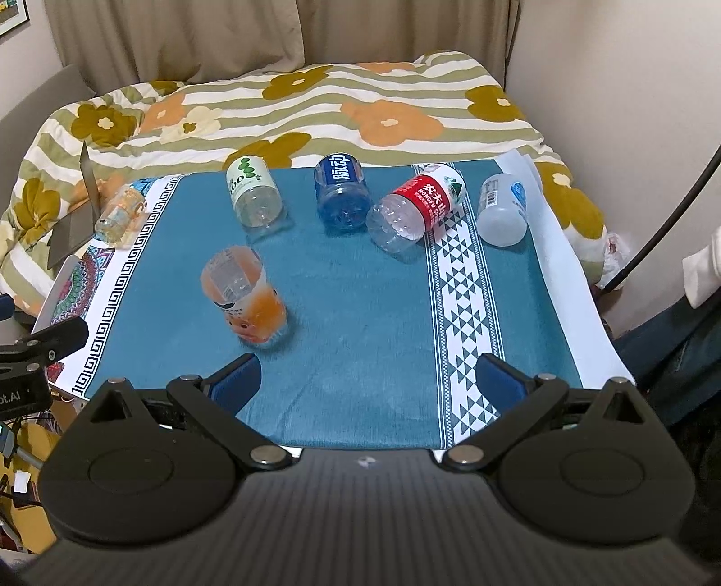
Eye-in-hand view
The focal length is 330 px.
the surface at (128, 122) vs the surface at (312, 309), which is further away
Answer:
the surface at (128, 122)
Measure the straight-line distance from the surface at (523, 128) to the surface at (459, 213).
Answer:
0.635 m
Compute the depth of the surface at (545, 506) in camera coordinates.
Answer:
0.038 m
